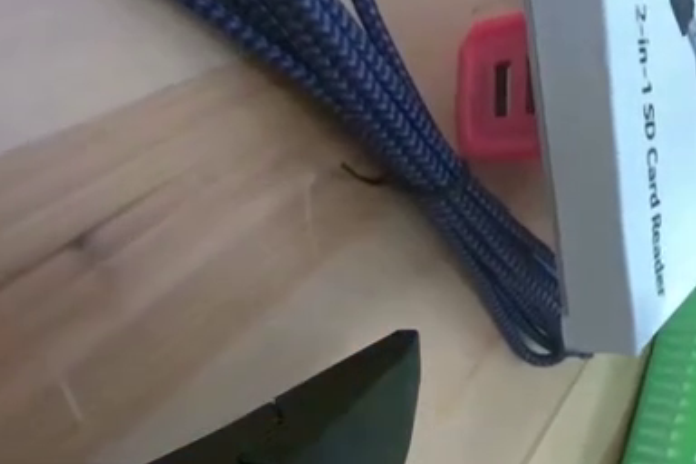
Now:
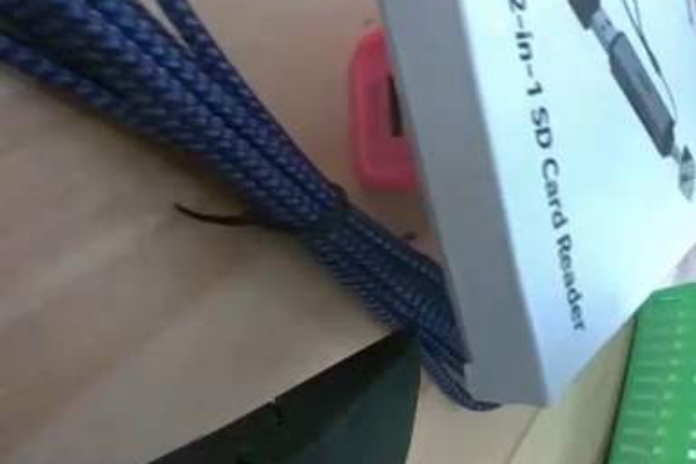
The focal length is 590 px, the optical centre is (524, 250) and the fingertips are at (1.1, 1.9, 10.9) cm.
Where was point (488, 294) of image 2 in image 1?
[596, 260]
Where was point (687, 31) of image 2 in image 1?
out of view
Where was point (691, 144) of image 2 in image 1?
out of view
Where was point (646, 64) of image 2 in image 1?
out of view
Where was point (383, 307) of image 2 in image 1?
[478, 266]
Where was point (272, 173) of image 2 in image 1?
[418, 142]
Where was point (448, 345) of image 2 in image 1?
[530, 303]
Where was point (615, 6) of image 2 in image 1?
out of view
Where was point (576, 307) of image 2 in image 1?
[660, 276]
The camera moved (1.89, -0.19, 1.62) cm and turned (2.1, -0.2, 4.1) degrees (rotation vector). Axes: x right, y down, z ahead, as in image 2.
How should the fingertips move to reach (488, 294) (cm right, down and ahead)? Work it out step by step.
In image 1: (596, 260)
Lens distortion: small
Without the rotation = (596, 260) rotated by (-2.1, 0.2, -4.1) degrees = (599, 276)
Parallax in x = 599 - 488 = 111 px
Pixels from centre = 599 - 524 = 75 px
Depth = (focal length * move right - pixels from centre * move ahead) / parallax = (590 * 1.89 - 75 * 1.62) / 111 = (1115.1 - 121.5) / 111 = 993.6 / 111 = 9.0 cm
Right of the camera = (x - centre x) * depth / focal length = (488 - 524) * 9.0 / 590 = -0.5 cm
Down from the camera = (y - centre y) * depth / focal length = (294 - 250) * 9.0 / 590 = 0.7 cm
From the fingertips = (right, down, depth) - fingertips = (-0.5, 0.7, 9.0) - (1.1, 1.9, 10.9) = (-1.6, -1.2, -1.9) cm
Would closing now pinch that exact spot? maybe
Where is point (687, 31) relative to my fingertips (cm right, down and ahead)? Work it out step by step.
In image 1: out of view, so can't triangulate
Estimated depth ≈ 15.9 cm
Right of the camera = (x - centre x) * depth / focal length = (687 - 524) * 15.9 / 590 = 4.4 cm
Down from the camera = (y - centre y) * depth / focal length = (31 - 250) * 15.9 / 590 = -5.9 cm
From the fingertips = (right, down, depth) - fingertips = (4.4, -5.9, 15.9) - (1.1, 1.9, 10.9) = (3.3, -7.8, 5.0) cm
Would closing now pinch that exact spot? no
